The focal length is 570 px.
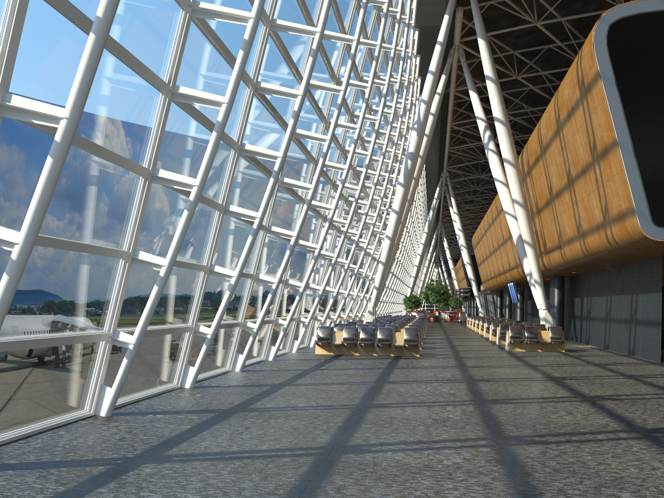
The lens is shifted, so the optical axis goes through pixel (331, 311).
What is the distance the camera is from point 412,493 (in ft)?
15.2

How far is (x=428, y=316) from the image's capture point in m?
58.4

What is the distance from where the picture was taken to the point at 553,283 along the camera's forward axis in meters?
27.3

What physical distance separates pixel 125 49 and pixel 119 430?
438 centimetres

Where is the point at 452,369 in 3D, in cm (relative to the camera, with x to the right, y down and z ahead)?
(295, 142, 1394)

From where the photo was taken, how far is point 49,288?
632cm

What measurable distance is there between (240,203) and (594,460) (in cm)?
789

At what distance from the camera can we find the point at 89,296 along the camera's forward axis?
709 cm

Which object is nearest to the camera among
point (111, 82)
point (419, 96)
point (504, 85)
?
point (111, 82)

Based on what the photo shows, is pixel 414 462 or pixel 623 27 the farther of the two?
pixel 623 27

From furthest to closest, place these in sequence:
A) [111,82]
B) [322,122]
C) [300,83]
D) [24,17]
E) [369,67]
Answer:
[369,67], [322,122], [300,83], [111,82], [24,17]

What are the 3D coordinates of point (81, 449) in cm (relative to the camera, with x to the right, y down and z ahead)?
(-261, 144, 596)

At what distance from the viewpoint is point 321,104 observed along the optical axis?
14.8 metres

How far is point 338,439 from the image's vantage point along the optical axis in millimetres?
6506

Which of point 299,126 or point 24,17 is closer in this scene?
point 24,17

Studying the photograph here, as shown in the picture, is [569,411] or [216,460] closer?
[216,460]

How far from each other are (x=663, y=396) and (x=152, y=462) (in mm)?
8689

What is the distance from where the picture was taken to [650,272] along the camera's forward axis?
1711 centimetres

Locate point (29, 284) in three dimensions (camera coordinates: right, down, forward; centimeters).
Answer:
(-317, -28, 600)

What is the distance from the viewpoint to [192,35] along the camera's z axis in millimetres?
7829

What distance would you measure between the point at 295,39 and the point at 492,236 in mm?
28440

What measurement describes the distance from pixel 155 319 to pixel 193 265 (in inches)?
46.7

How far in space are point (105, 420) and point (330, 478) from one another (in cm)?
378
